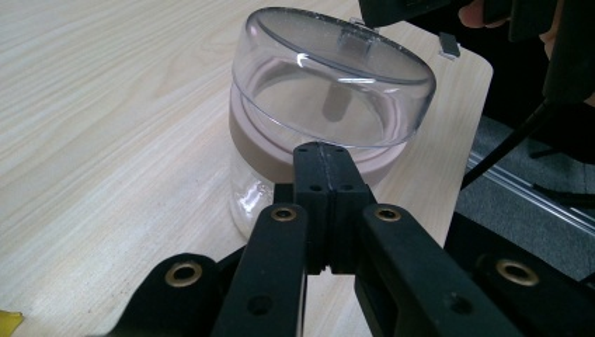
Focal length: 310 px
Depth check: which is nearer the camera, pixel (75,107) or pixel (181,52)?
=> pixel (75,107)
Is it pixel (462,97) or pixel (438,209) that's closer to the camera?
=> pixel (438,209)
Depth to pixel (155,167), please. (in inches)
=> roughly 8.1 inches
